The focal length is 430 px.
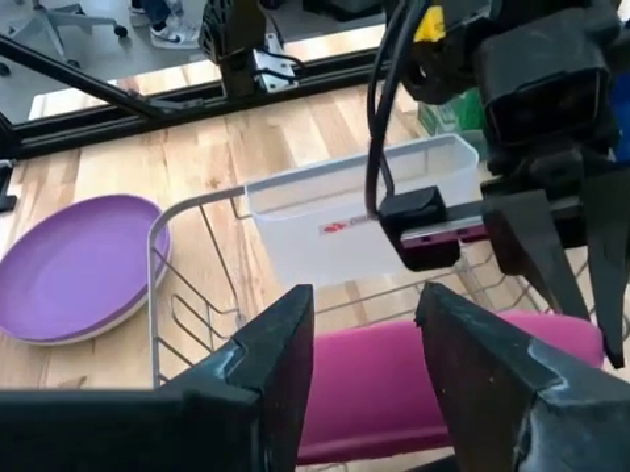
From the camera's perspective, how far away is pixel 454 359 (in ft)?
0.277

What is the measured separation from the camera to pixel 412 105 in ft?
2.130

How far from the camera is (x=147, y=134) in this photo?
2.167ft

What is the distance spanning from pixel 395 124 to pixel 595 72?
468 mm

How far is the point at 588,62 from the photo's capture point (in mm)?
166

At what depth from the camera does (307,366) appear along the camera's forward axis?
90mm

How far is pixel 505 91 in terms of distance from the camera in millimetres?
176

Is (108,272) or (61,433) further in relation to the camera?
(108,272)

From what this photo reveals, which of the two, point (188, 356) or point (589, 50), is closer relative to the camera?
point (589, 50)

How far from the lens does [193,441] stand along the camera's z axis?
3.6 centimetres

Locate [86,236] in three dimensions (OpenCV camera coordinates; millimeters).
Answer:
(-275, 0, 520)

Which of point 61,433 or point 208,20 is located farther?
point 208,20

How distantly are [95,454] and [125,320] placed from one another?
45.4 cm

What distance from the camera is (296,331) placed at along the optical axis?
7.9 centimetres

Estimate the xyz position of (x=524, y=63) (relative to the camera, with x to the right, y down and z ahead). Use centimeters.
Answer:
(8.8, -7.2, 17.6)

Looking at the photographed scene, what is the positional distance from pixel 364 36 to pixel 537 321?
29.34 inches

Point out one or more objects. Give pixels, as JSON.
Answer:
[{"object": "white cutlery holder", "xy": [361, 209]}]

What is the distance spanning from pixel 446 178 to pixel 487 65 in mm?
172
